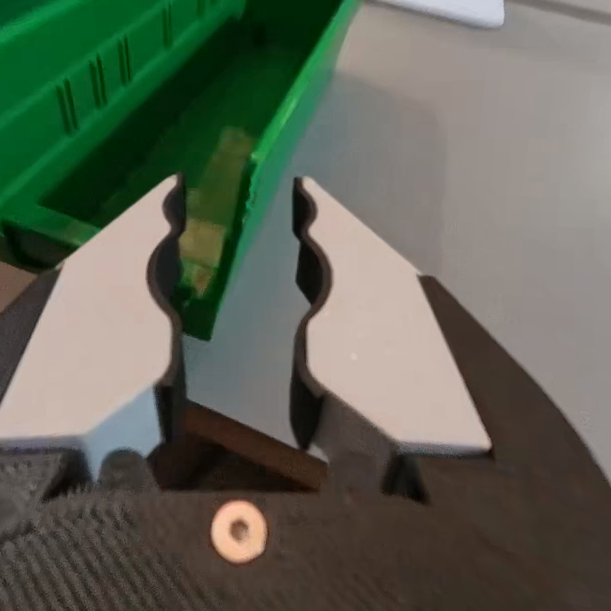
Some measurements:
Question: Guess how far point (50, 135) is from the lens. Answer in inches.
Answer: 6.4 inches.

Question: How far into the scene is the single green bin at (146, 52), counting from the camera? Answer in inches.
Answer: 8.1 inches.

Question: So which is further, point (540, 275) or point (431, 395)?
Answer: Point (540, 275).

